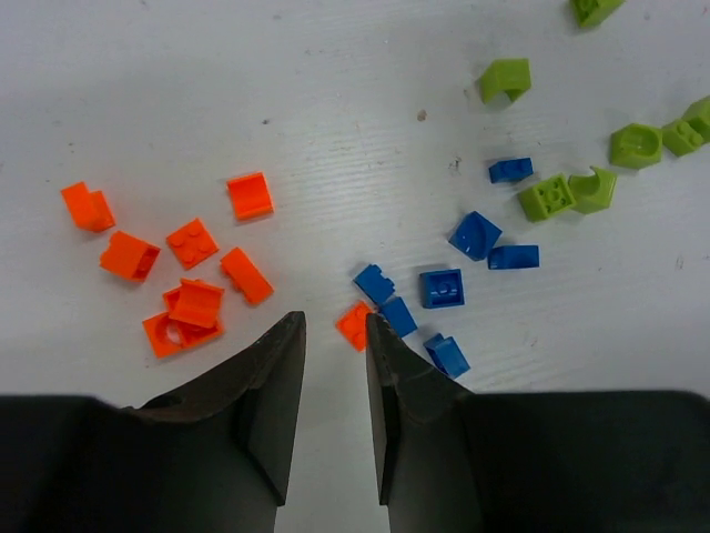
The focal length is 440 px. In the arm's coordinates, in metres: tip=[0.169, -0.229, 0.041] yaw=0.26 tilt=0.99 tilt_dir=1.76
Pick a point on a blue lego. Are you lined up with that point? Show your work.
Blue lego: pixel (477, 233)
Spot straight below the gripper: (333, 319)
Gap right in the image ≈ 0.064 m
Gap up in the image ≈ 0.038 m
Image right, in the arm's axes = (cos(yaw), sin(yaw)) = (cos(0.26), sin(0.26)) = (0.966, 0.257)
Image up, in the arm's axes = (-sin(yaw), cos(yaw)) = (-0.257, 0.966)
Move = gap right × image right + gap up × image up = 0.064 × (0.966, 0.257) + 0.038 × (-0.257, 0.966) = (0.052, 0.053) m
Goal = tip + move = (0.169, -0.229) + (0.052, 0.053) = (0.221, -0.176) m
Distance to move = √(0.052² + 0.053²) = 0.074 m
Lined up (within 0.02 m)? 0.074 ≥ 0.02, so no
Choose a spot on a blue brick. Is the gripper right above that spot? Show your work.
Blue brick: pixel (506, 258)
Spot straight below the gripper: (333, 319)
Gap right in the image ≈ 0.073 m
Gap up in the image ≈ 0.026 m
Image right, in the arm's axes = (cos(yaw), sin(yaw)) = (cos(0.26), sin(0.26)) = (0.966, 0.257)
Image up, in the arm's axes = (-sin(yaw), cos(yaw)) = (-0.257, 0.966)
Move = gap right × image right + gap up × image up = 0.073 × (0.966, 0.257) + 0.026 × (-0.257, 0.966) = (0.064, 0.044) m
Goal = tip + move = (0.169, -0.229) + (0.064, 0.044) = (0.233, -0.185) m
Distance to move = √(0.064² + 0.044²) = 0.078 m
Lined up (within 0.02 m)? 0.078 ≥ 0.02, so no
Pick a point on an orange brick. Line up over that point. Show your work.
Orange brick: pixel (191, 243)
Spot straight below the gripper: (333, 319)
Gap right in the image ≈ -0.060 m
Gap up in the image ≈ 0.032 m
Image right, in the arm's axes = (cos(yaw), sin(yaw)) = (cos(0.26), sin(0.26)) = (0.966, 0.257)
Image up, in the arm's axes = (-sin(yaw), cos(yaw)) = (-0.257, 0.966)
Move = gap right × image right + gap up × image up = -0.060 × (0.966, 0.257) + 0.032 × (-0.257, 0.966) = (-0.066, 0.015) m
Goal = tip + move = (0.169, -0.229) + (-0.066, 0.015) = (0.103, -0.214) m
Distance to move = √((-0.066)² + 0.015²) = 0.068 m
Lined up before moving (within 0.02 m)? 0.068 ≥ 0.02, so no
